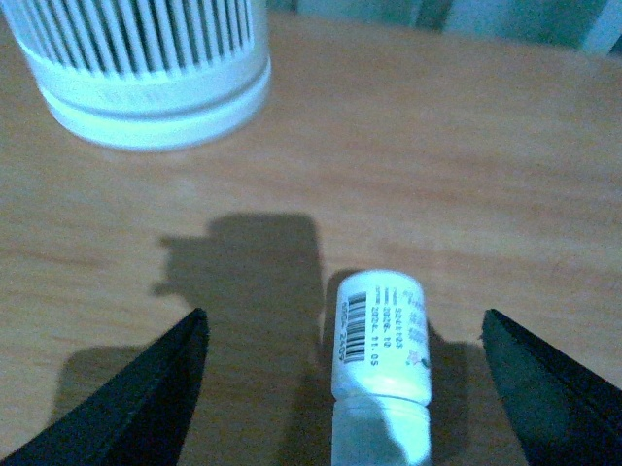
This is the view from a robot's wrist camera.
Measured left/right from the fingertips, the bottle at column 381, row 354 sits 0.5 inches right.
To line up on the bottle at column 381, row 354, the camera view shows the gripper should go down.
